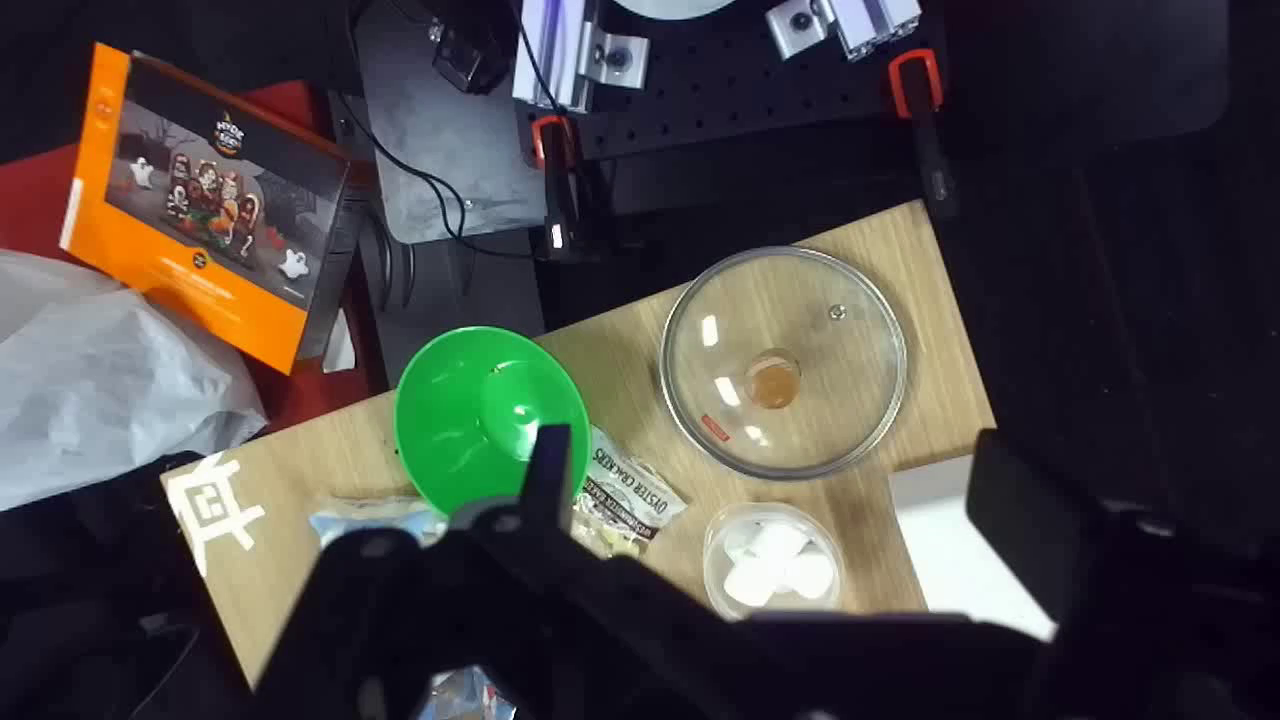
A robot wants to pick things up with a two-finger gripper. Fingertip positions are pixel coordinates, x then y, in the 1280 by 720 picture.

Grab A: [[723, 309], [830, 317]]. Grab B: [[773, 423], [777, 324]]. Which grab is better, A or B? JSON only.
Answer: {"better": "B", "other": "misses"}

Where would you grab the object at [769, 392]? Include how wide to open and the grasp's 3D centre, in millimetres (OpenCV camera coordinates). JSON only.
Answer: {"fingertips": [[741, 353], [811, 397]], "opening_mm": 55, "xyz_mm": [92, 8, 497]}

